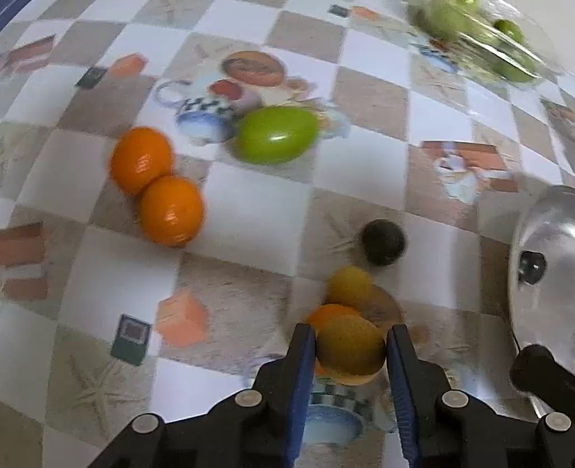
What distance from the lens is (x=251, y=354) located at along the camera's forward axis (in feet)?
0.573

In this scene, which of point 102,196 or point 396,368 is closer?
point 396,368

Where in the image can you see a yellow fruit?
[349,285]

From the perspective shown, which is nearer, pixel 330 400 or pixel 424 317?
pixel 330 400

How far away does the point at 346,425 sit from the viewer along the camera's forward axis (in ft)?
0.546

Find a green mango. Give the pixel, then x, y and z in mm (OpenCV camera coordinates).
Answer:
(278, 135), at (-6, -56, 192)

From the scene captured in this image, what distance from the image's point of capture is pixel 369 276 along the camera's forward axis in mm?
185

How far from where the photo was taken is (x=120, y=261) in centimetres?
18.0

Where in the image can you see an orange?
(330, 316)

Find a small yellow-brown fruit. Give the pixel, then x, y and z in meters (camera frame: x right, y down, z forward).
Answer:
(349, 350), at (0.020, 0.039, 0.110)

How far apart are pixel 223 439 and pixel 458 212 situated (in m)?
0.226

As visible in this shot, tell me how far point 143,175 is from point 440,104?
0.247 meters

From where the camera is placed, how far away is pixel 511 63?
0.950 ft

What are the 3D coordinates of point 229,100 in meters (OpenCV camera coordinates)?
(-0.044, -0.094, 0.232)

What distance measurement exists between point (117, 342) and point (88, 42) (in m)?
0.248

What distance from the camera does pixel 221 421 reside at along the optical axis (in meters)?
0.071

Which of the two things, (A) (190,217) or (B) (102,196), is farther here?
(B) (102,196)

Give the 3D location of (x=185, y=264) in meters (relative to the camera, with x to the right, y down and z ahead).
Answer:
(-0.057, 0.017, 0.187)

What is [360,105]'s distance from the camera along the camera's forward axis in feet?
0.820

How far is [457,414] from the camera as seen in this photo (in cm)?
6.5

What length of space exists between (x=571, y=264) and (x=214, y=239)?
0.303m
